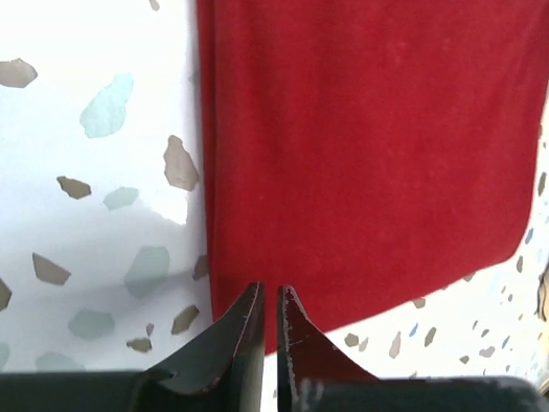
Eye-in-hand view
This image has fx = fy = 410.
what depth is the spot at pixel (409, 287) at 9.2 inches
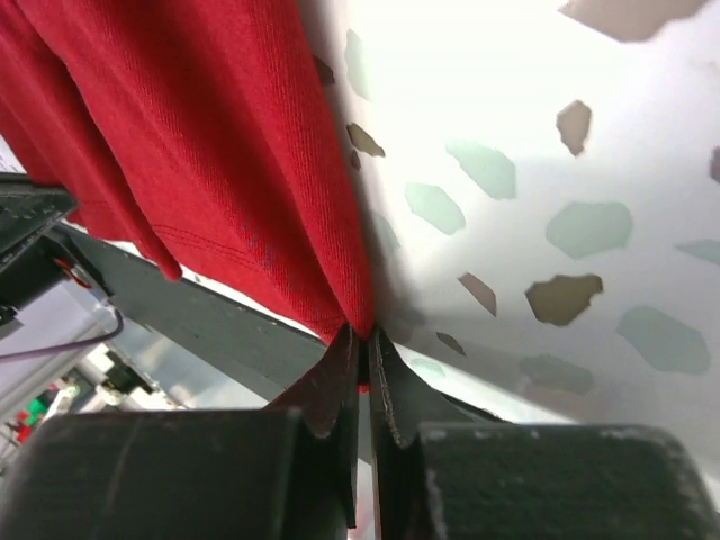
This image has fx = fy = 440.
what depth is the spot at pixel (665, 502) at 1.2 inches
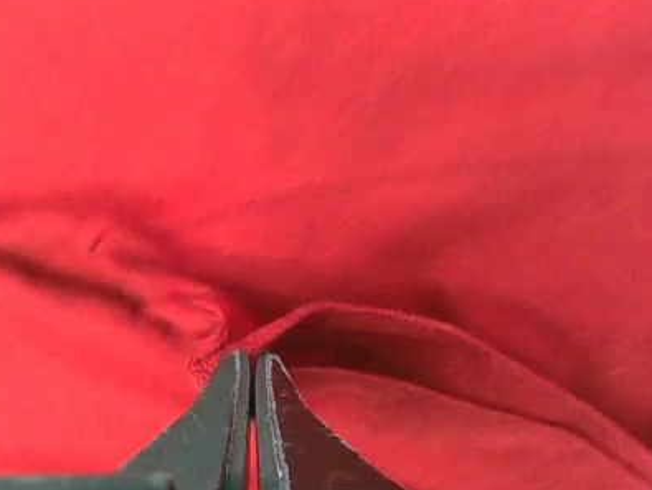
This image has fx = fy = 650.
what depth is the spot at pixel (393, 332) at 7.6 inches
